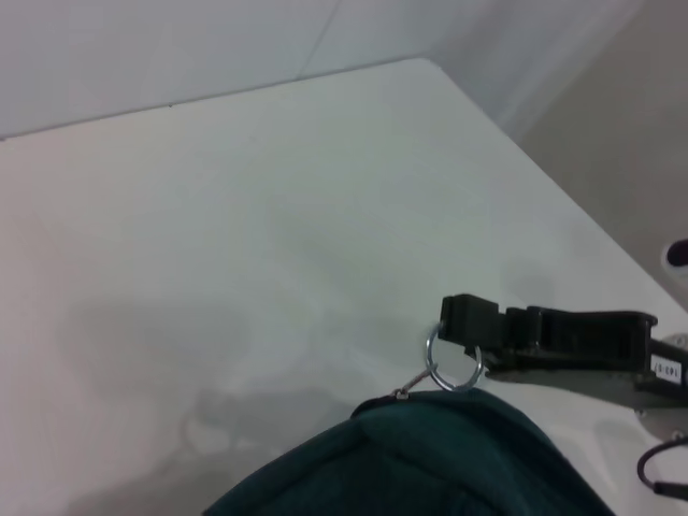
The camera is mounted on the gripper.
**Question:** Could you estimate how far point (459, 209) is from the camera? Report lengths in centimetres. No need to be exact.
**Answer:** Roughly 61 cm from the viewpoint.

**Question:** Which is the far one, point (522, 96) or point (436, 139)?
**Answer:** I'd go with point (522, 96).

**Question:** distance from point (20, 258) to point (459, 209)? Report lengths in centimetres. No need to be exact.
**Answer:** approx 38 cm

**Question:** what is distance of point (300, 117) to the camera
Report lengths in centimetres. No need to be exact.
**Answer:** It's 56 cm away.

**Question:** depth of point (620, 22) relative to point (561, 327), how much more
Report lengths in centimetres. No need to be exact.
**Answer:** Looks like 100 cm.

**Question:** Given 20 cm, is point (20, 258) nearer the camera than that?
**Answer:** no

